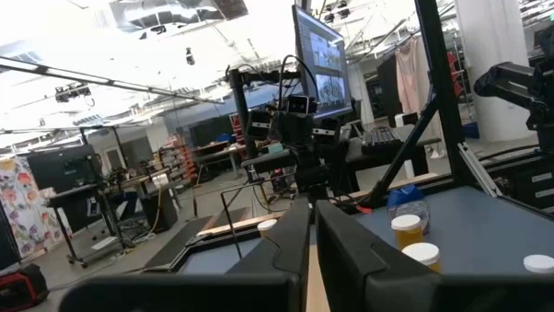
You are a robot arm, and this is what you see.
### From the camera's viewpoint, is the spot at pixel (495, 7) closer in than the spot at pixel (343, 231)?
No.

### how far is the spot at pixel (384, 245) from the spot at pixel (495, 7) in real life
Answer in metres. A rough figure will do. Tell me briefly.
About 4.3 m apart.

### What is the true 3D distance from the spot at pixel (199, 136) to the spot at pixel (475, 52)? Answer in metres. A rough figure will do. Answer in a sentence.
It comes to 4.1 m.

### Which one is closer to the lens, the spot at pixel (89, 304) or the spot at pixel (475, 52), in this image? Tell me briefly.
The spot at pixel (89, 304), by the look of it.

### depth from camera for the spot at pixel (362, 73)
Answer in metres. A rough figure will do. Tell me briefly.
About 4.6 m from the camera.

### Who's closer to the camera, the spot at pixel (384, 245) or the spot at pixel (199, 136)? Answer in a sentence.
I'd say the spot at pixel (384, 245).

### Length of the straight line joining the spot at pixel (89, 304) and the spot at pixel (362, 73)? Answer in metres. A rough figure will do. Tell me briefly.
Just about 4.9 m.

